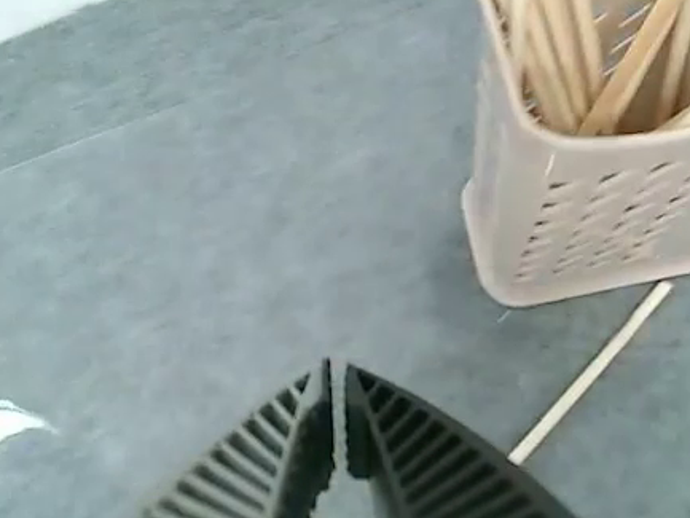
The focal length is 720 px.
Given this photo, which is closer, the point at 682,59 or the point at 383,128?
the point at 682,59

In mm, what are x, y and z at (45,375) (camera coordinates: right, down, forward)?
(-144, 56, 357)

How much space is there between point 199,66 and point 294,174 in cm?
9.0

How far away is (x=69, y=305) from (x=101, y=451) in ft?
0.25

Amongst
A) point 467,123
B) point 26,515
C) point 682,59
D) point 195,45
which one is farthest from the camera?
point 195,45

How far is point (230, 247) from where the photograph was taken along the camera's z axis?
0.37 meters

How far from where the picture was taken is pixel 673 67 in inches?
9.39

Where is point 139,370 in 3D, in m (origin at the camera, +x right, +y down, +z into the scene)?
(-0.099, 0.054, 0.352)

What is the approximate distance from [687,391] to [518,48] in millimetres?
191

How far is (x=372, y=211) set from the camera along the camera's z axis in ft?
1.21

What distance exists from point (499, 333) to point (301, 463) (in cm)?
24.6

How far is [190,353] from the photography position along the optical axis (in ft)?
1.16

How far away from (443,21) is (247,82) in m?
0.12

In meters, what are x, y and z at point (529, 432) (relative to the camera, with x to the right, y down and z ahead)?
(0.083, 0.078, 0.318)

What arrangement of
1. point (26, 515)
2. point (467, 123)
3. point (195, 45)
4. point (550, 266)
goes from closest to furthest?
point (550, 266), point (26, 515), point (467, 123), point (195, 45)

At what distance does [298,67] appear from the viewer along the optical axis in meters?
0.41

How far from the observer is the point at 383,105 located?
39.0cm

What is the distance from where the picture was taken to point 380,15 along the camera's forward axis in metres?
0.41

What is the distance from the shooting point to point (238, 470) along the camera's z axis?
100 mm

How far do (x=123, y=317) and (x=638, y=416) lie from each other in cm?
24.9

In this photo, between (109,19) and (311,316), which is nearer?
(311,316)

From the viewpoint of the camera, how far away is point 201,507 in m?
0.09

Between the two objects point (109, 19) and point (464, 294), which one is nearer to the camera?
point (464, 294)
